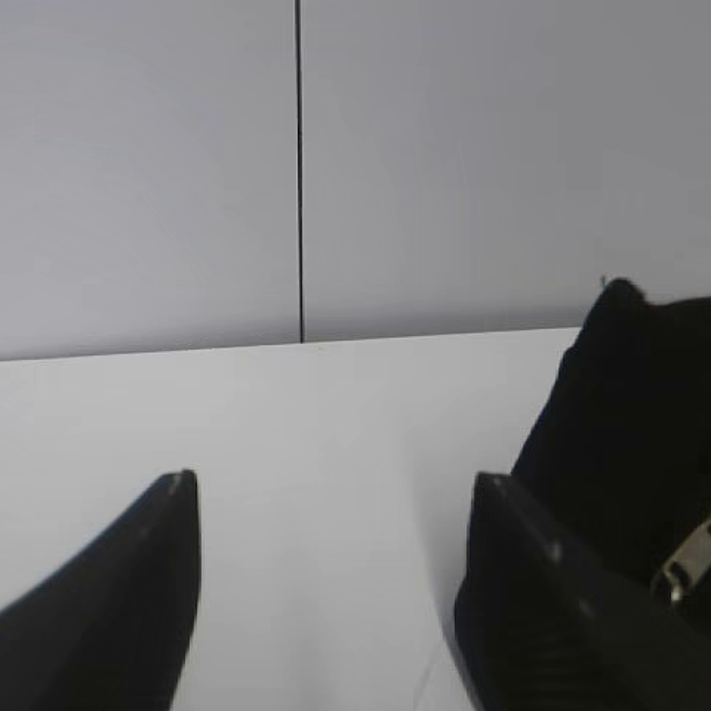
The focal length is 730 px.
gripper lateral delta to the zipper - Right 3.9 inches.
remaining stroke from the fingertips to the zipper - 2.4 inches.
fingers-to-zipper vertical offset, tool frame - Down 1.9 inches.
